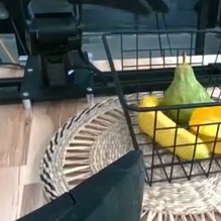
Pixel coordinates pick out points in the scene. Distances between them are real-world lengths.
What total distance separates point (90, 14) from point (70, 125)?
3.165 m

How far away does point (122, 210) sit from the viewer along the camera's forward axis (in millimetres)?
83

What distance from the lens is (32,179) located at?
1.494 feet

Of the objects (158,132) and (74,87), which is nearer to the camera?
(158,132)

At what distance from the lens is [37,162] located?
0.484m

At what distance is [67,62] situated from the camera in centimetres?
62.3

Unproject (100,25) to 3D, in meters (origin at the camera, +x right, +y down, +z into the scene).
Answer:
(-0.089, -0.893, 3.563)

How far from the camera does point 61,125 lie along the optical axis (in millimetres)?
564

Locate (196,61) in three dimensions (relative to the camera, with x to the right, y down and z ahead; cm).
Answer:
(20.2, -11.8, 75.3)

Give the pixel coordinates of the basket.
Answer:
(198, 116)

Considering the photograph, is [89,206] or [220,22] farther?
[220,22]

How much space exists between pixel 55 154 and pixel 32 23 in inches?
8.67

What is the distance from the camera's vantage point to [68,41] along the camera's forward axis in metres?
0.588

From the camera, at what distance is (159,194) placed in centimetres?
40.4

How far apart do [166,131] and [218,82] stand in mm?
286

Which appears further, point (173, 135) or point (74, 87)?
point (74, 87)

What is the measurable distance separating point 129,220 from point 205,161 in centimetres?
38.0

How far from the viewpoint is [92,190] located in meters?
0.078
